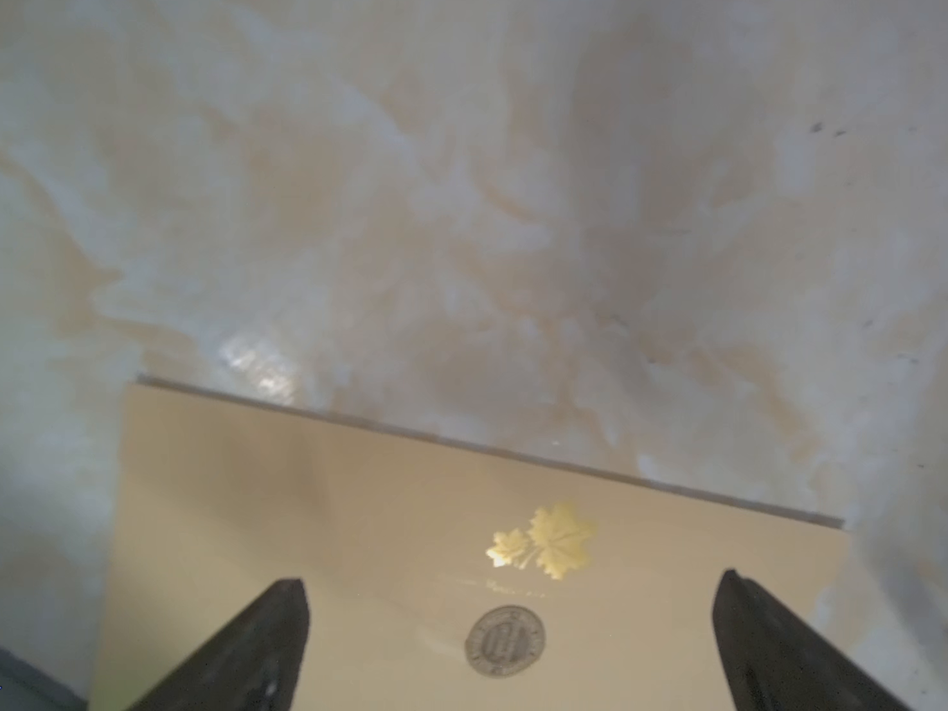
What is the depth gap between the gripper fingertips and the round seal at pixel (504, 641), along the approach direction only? Approximately 2.0 centimetres.
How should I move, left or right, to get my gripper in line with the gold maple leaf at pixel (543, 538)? Right.
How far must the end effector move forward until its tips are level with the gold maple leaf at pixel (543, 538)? Approximately 3.1 centimetres.
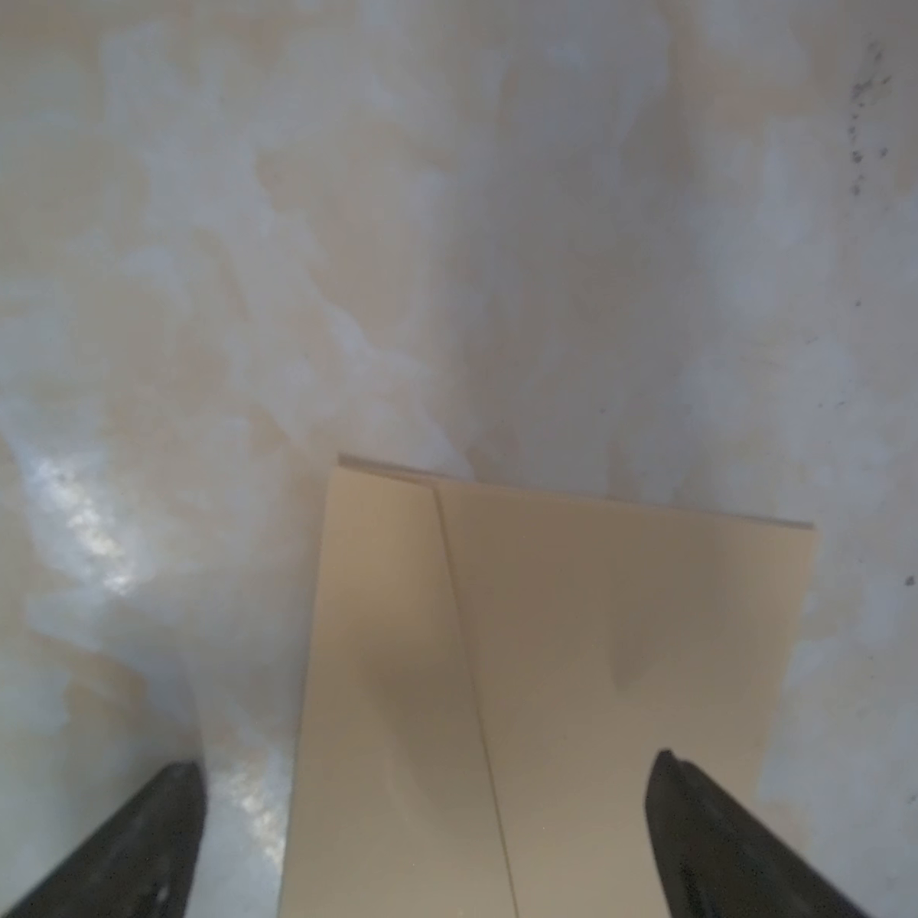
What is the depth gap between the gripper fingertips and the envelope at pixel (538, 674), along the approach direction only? Approximately 1.5 centimetres.
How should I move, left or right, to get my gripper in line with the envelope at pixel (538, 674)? Right.
